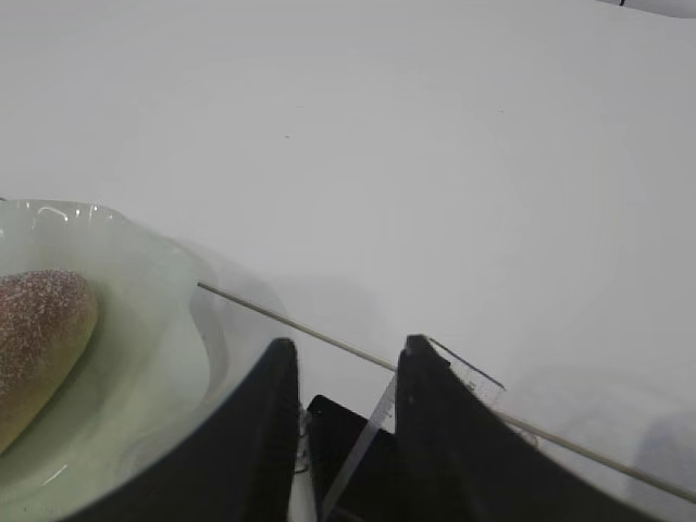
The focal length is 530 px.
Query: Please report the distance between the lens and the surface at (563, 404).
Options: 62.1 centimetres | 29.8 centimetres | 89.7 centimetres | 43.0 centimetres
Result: 29.8 centimetres
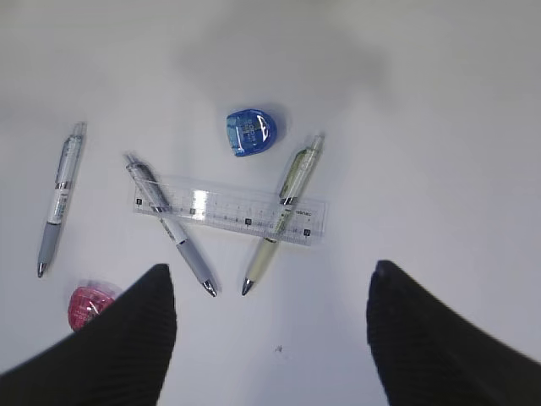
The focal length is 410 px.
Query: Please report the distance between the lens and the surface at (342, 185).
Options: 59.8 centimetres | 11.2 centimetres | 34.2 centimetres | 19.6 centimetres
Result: 34.2 centimetres
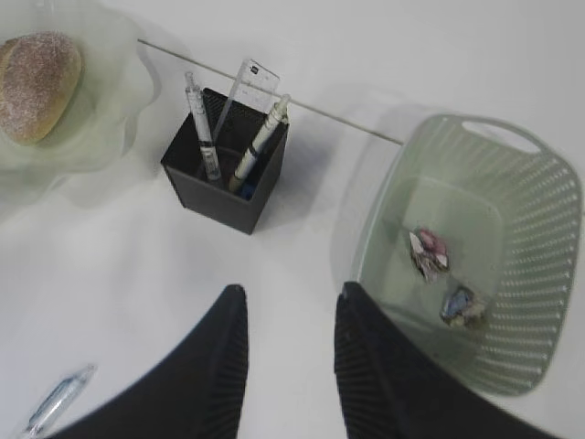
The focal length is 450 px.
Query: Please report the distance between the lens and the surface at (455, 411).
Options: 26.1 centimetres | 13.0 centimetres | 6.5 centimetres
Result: 6.5 centimetres
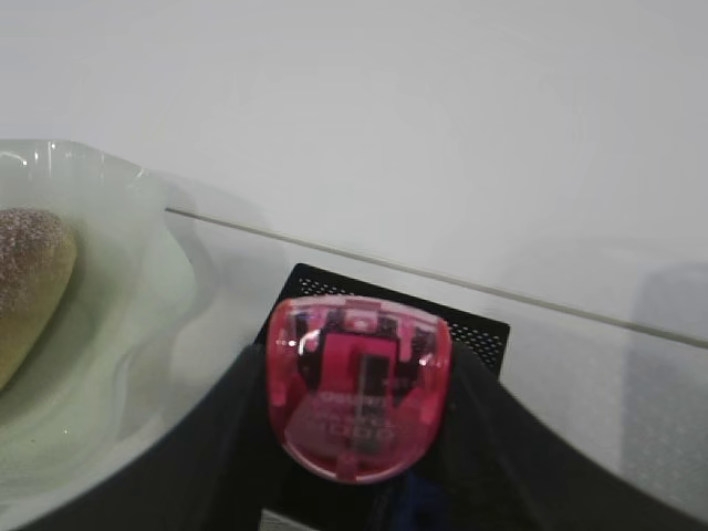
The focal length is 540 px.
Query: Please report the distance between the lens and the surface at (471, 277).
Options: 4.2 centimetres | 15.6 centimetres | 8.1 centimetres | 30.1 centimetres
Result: 30.1 centimetres
